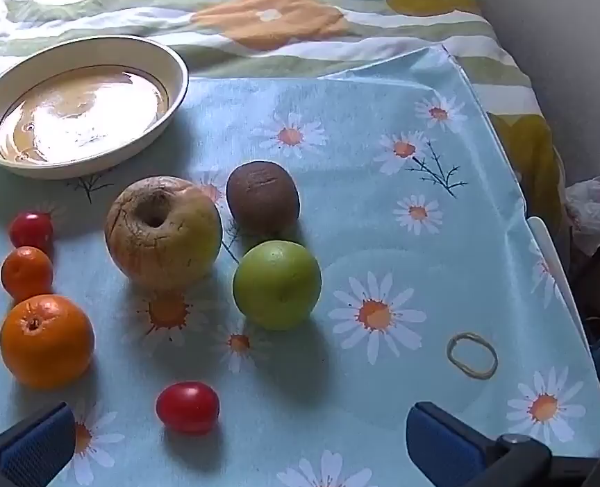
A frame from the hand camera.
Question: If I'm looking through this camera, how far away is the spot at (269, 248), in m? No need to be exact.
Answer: About 0.30 m.

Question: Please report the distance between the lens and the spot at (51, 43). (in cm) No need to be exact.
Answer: About 85 cm.

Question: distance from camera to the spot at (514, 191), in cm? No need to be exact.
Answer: About 40 cm.

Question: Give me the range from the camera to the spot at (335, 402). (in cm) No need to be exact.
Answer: About 29 cm.

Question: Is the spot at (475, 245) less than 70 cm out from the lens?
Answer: Yes.

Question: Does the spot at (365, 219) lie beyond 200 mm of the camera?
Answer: Yes.

